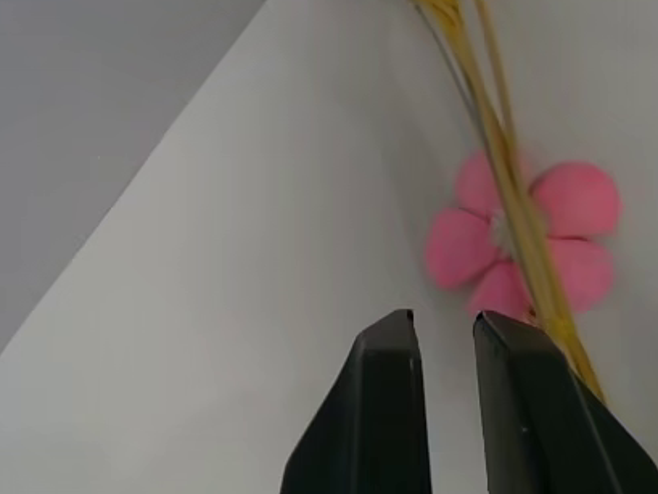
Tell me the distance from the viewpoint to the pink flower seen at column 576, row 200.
About 15.4 cm.
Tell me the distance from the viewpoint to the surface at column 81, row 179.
About 22.7 cm.
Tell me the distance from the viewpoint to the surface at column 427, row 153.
About 17.4 cm.
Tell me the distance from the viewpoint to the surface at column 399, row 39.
About 18.3 cm.
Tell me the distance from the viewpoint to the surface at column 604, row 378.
About 14.7 cm.
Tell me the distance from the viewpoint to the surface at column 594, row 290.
About 14.8 cm.
